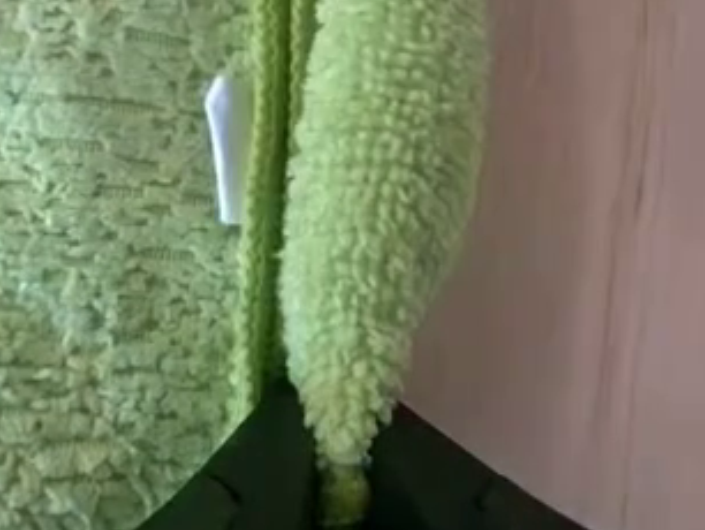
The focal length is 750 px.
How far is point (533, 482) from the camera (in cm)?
11.6
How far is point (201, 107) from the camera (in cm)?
10.4
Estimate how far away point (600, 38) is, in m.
0.119
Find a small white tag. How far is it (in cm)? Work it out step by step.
Location: (222, 116)
Edge pixels: (228, 74), (228, 224)
Span in the image = 224 - 74 = 150 px
True span ≈ 2.1 cm
Distance from the camera = focal length × true span / span in the image = 750 × 2.1 / 150 = 10.5 cm
